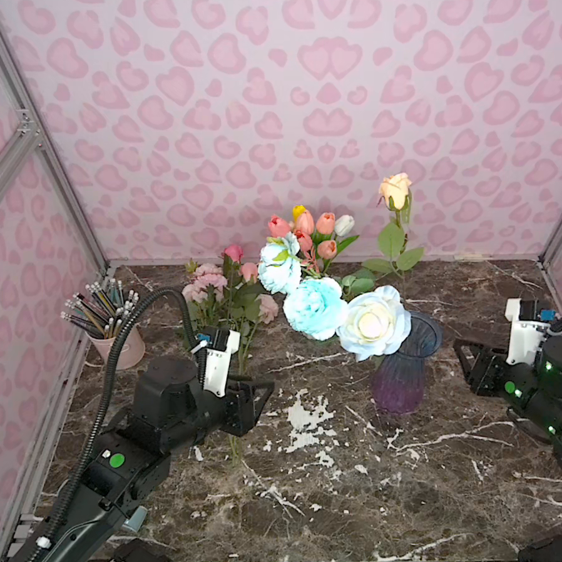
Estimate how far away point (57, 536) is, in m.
0.454
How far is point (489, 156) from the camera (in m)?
1.045
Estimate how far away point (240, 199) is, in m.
1.134
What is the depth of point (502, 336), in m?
1.082
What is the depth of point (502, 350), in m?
0.648
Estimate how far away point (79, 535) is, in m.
0.459
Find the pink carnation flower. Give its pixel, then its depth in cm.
(209, 275), 107.9 cm
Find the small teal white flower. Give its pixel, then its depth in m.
(280, 265), 0.524 m
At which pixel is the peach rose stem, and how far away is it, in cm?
(395, 190), 73.9 cm
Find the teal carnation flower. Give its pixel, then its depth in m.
(316, 305), 0.554 m
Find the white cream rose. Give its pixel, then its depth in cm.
(373, 325), 55.3 cm
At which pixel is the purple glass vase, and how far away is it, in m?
(401, 398), 0.957 m
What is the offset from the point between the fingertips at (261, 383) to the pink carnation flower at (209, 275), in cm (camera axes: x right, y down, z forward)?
-14.9, -18.8, 35.2
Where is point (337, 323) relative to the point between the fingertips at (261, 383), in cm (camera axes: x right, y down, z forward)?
10.4, -10.1, -15.8
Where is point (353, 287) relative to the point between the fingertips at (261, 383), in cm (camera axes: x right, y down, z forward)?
12.9, -14.6, -12.0
